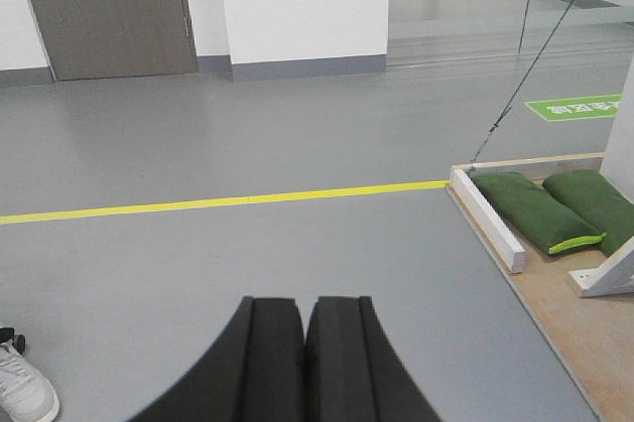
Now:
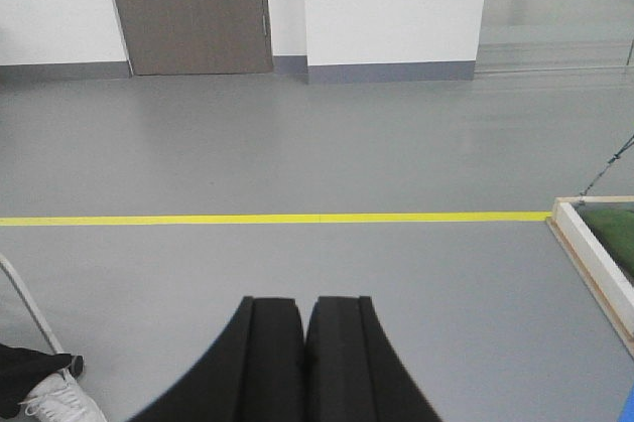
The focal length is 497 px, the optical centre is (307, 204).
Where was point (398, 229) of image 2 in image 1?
[319, 203]
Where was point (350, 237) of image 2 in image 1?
[275, 213]
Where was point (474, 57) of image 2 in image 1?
[385, 51]
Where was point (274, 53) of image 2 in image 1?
[198, 54]
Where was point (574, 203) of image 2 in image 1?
[466, 170]
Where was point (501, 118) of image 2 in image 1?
[409, 104]
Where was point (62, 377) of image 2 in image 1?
[6, 350]
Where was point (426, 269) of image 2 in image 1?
[344, 234]
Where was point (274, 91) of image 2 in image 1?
[200, 89]
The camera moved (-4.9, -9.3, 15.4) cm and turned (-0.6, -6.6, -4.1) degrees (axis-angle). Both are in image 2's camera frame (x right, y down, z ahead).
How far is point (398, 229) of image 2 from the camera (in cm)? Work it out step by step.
Same point in image 1: (319, 203)
Lens distortion: small
Corrected for the turn = (319, 203) rotated by (0.6, 6.6, 4.1) degrees = (377, 201)
Shift in y = 201 − 229 = -28 px
Pixels from centre = 201 − 204 = -3 px
Depth = (focal length × move down − pixels from centre × move ahead) / shift = (497 × (-9.3) − (-3) × 15.4) / (-28) = (-4622.1 − (-46.2)) / (-28) = -4575.9 / (-28) = 163.4 cm
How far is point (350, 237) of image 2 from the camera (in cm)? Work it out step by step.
Same point in image 1: (275, 213)
Lens distortion: small
Corrected for the turn = (275, 213) rotated by (0.6, 6.6, 4.1) degrees = (332, 208)
Shift in y = 208 − 237 = -29 px
Pixels from centre = 208 − 204 = 4 px
Depth = (focal length × move down − pixels from centre × move ahead) / shift = (497 × (-9.3) − 4 × 15.4) / (-29) = (-4622.1 − 61.6) / (-29) = -4683.7 / (-29) = 161.5 cm
